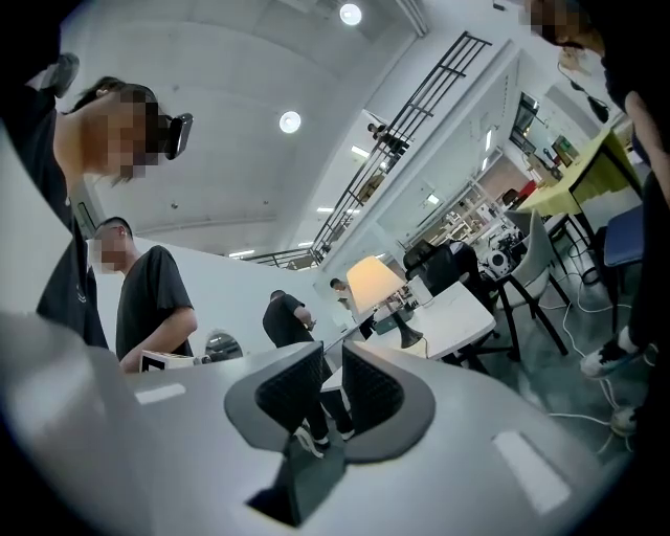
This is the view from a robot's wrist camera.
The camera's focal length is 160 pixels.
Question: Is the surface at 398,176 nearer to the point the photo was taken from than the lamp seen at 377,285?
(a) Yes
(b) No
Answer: b

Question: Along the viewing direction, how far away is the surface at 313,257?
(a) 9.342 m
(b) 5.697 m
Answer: b

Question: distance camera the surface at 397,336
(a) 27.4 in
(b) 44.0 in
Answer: a

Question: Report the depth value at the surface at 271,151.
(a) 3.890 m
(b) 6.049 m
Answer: a

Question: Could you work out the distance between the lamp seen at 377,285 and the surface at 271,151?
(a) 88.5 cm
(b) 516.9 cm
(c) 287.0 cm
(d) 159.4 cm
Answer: b

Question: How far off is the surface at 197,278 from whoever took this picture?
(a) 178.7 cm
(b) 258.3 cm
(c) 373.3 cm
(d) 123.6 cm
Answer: a

